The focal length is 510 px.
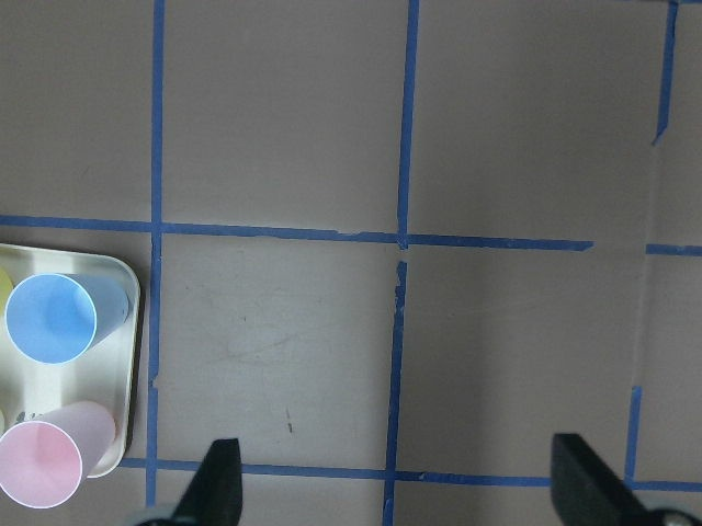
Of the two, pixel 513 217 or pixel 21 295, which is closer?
pixel 21 295

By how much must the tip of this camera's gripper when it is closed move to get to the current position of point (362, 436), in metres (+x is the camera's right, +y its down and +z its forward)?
(-0.004, 0.116, 0.353)

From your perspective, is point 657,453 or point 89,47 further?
point 657,453

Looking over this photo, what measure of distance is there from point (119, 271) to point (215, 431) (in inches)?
7.31

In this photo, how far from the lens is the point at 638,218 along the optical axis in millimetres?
493

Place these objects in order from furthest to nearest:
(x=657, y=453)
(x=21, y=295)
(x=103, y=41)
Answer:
(x=657, y=453) → (x=103, y=41) → (x=21, y=295)

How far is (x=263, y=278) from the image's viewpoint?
500mm

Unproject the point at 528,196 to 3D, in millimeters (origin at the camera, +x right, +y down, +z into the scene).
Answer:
(168, -66, 492)

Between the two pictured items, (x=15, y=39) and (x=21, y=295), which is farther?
(x=15, y=39)

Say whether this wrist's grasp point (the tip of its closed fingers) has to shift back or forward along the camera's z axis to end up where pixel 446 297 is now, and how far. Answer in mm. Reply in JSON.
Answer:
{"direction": "forward", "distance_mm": 340}

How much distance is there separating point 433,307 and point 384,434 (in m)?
0.138

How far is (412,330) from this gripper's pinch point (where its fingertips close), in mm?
346

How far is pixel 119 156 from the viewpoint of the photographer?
49.1 cm

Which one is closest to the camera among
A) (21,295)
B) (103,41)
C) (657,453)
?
(21,295)

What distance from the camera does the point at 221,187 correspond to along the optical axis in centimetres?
49.3

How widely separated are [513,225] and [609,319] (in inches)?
5.27

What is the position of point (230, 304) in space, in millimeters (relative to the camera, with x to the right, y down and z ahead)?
(-122, 39, 502)

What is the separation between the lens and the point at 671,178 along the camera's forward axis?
0.490 m

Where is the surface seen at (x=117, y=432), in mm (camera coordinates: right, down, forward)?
(-236, 167, 508)

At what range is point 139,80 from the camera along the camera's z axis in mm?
484

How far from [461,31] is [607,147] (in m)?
0.178

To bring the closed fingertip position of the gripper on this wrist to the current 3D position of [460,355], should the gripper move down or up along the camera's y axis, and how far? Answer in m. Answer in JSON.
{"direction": "down", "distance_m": 0.033}

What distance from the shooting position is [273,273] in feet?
1.639

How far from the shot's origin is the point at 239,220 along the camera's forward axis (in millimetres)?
495

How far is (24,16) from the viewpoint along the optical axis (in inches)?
18.88

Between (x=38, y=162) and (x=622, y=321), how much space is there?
1.939 feet
